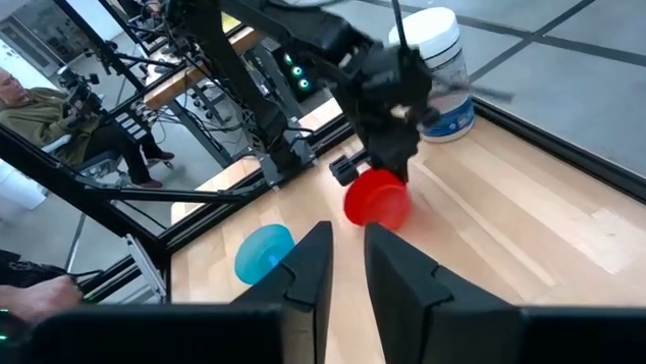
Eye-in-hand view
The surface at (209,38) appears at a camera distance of 20.5 in.
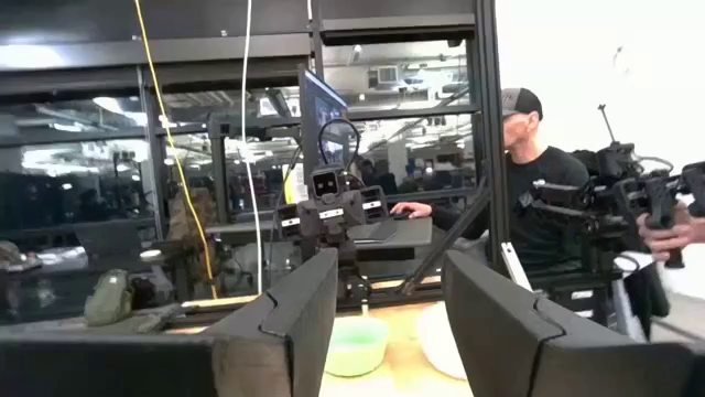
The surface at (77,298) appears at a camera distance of 107.5 in.
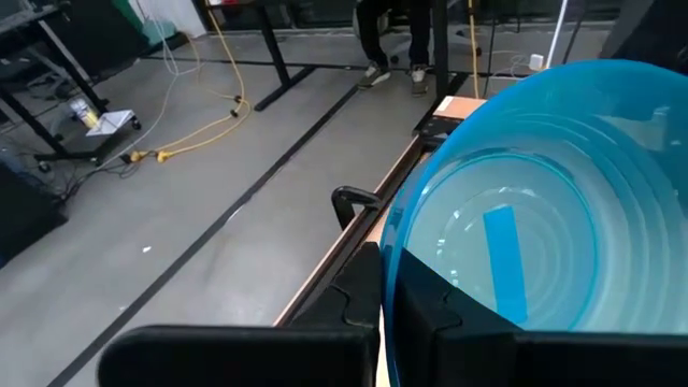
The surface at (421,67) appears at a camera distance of 92.4 in.
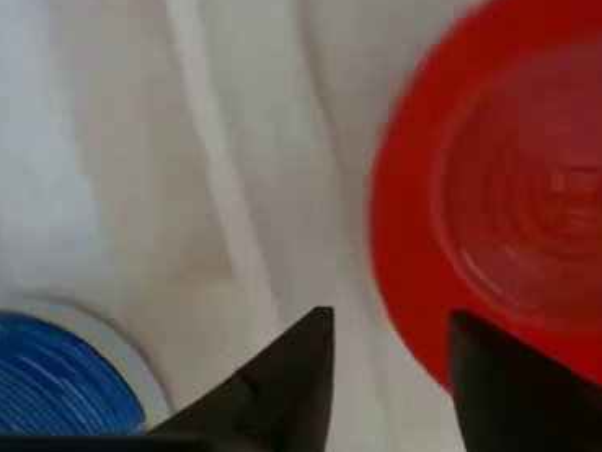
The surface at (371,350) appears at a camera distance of 7.2 in.
